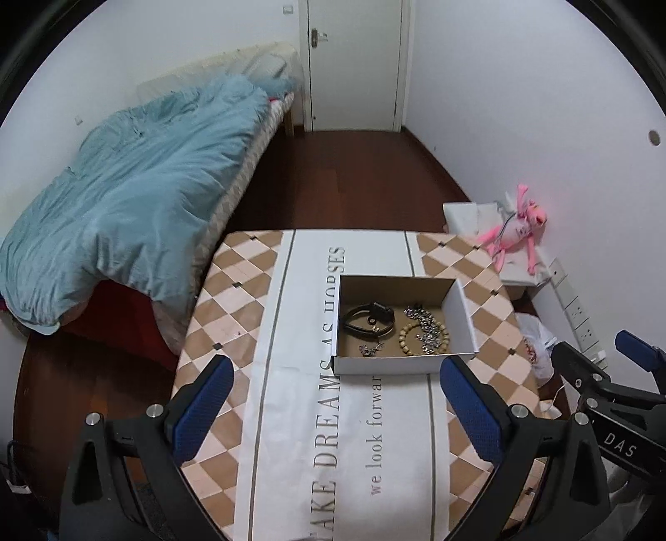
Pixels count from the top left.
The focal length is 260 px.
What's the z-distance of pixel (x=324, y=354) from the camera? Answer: ~0.35 m
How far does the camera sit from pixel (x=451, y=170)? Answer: ~1.43 m
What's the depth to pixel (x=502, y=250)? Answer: ~0.84 m
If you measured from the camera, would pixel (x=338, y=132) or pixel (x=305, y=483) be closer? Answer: Pixel (x=305, y=483)
